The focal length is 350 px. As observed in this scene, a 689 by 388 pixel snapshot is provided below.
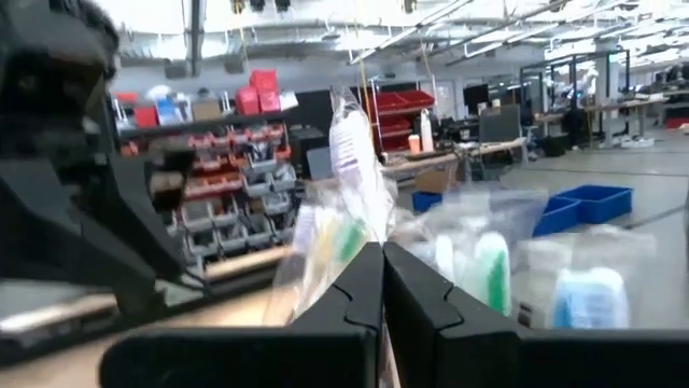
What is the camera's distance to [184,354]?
0.035m

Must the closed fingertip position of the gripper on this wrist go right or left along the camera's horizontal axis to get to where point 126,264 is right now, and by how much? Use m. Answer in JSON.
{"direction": "left", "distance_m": 0.110}

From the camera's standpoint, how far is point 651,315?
5.384ft

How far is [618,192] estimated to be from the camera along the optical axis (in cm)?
305.9

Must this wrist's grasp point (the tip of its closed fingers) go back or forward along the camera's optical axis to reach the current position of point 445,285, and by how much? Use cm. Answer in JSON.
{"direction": "back", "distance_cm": 3.5}

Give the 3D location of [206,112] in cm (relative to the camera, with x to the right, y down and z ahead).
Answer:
(-81.9, -48.8, 202.9)

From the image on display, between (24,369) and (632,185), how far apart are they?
4699 mm

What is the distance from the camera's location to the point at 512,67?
511.3 centimetres

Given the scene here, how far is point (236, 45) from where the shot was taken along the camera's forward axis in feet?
14.286

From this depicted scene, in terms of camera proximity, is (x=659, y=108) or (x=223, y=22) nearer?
(x=223, y=22)

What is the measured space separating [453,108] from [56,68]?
17.606ft

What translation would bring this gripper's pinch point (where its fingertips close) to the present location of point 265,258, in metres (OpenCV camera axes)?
(-0.150, 0.089, 0.493)

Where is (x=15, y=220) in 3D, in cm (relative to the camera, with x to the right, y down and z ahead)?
(-14.6, 1.1, 15.2)

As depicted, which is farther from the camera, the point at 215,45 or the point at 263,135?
the point at 215,45

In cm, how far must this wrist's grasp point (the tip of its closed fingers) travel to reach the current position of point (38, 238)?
15.6

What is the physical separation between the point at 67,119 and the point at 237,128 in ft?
6.315

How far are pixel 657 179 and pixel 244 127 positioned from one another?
169.74 inches

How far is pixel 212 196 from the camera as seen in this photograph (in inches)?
78.50

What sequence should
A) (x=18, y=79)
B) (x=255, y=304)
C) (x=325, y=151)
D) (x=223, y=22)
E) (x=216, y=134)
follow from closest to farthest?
(x=18, y=79) → (x=255, y=304) → (x=216, y=134) → (x=325, y=151) → (x=223, y=22)

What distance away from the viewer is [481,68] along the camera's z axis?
5075 mm

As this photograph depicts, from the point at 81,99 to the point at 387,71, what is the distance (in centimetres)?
507.5

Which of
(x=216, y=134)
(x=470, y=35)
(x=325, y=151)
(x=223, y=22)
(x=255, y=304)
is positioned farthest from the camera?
(x=470, y=35)

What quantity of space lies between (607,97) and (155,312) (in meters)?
6.492

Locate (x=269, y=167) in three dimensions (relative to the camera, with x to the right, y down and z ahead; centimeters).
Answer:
(-45.7, -17.0, 208.4)

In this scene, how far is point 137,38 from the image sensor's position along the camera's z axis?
401.4 centimetres

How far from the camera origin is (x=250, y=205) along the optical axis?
206.5 cm

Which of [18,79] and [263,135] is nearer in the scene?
[18,79]
